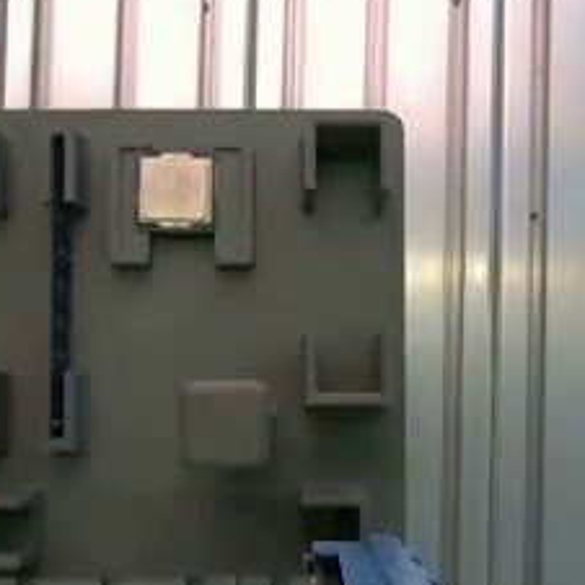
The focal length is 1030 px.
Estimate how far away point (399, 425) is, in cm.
48.1
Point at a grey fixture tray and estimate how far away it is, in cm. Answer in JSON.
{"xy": [262, 291], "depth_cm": 47.8}
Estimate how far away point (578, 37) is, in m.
0.497
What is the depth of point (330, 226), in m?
0.480
